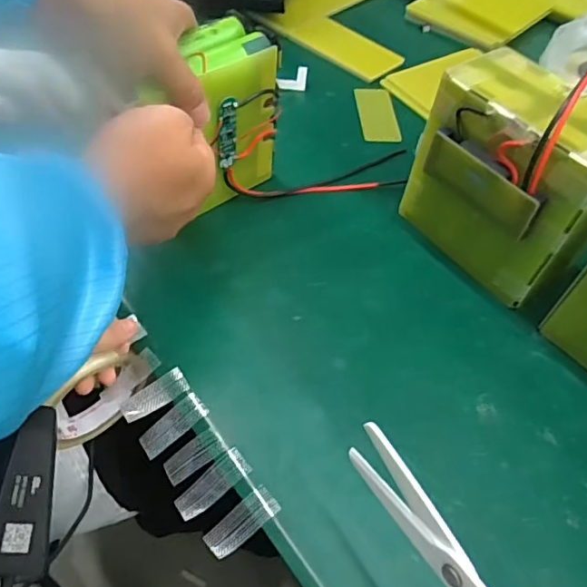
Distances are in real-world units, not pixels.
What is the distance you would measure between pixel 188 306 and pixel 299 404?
120 millimetres

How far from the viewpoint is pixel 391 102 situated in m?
0.614

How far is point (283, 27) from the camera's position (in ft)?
2.264

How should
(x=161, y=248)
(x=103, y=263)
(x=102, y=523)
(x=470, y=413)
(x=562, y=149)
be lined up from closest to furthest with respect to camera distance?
(x=103, y=263) → (x=562, y=149) → (x=470, y=413) → (x=161, y=248) → (x=102, y=523)

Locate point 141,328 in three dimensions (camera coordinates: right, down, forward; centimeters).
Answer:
(-11.6, 2.7, 40.0)

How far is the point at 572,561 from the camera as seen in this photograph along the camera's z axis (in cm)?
33.5

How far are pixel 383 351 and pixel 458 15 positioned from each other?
54.0cm

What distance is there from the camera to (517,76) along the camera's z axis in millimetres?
397

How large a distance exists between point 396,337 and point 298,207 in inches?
6.16

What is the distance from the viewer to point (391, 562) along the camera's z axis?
31.8 cm

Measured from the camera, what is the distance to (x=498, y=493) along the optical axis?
0.356 metres

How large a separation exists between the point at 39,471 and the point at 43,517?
19mm

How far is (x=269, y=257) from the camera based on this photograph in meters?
0.461

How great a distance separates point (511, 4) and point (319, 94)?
0.317m

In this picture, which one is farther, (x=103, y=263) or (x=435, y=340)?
(x=435, y=340)

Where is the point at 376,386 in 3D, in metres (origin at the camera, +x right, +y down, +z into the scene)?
(0.060, 0.068, 0.396)

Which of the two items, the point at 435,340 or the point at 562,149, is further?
the point at 435,340

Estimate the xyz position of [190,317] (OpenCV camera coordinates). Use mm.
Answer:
(-82, 19, 417)

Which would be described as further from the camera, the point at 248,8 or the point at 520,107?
the point at 248,8

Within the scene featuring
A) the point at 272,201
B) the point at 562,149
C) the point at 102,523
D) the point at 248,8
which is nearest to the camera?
the point at 562,149

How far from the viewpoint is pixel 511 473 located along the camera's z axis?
36.3 cm

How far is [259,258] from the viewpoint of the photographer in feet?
1.508

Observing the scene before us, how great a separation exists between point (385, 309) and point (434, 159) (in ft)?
0.405
